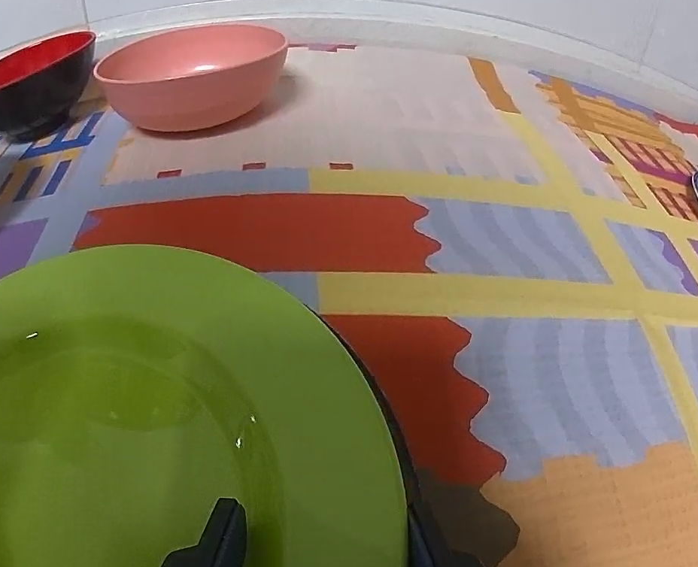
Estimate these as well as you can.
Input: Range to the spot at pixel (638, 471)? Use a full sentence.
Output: In this image, the depth of the spot at pixel (638, 471) is roughly 14.9 cm.
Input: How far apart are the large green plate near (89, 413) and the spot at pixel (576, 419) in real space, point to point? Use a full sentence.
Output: The distance of the large green plate near (89, 413) from the spot at pixel (576, 419) is about 18.4 cm.
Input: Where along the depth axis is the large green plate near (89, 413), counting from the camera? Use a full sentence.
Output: The range from the camera to the large green plate near (89, 413) is 13.8 cm.
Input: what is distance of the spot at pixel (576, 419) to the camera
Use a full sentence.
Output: Looking through the camera, the spot at pixel (576, 419) is about 16.4 cm away.
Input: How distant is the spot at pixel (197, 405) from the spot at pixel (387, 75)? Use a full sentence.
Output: The distance from the spot at pixel (387, 75) to the spot at pixel (197, 405) is 32.7 cm.
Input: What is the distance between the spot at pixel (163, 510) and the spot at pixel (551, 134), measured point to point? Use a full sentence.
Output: Between the spot at pixel (163, 510) and the spot at pixel (551, 134), the distance is 37.3 cm.
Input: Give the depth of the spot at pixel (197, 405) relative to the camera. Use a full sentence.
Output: Looking through the camera, the spot at pixel (197, 405) is about 13.9 cm away.
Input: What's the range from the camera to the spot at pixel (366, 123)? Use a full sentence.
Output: The spot at pixel (366, 123) appears at a camera distance of 31.0 cm.
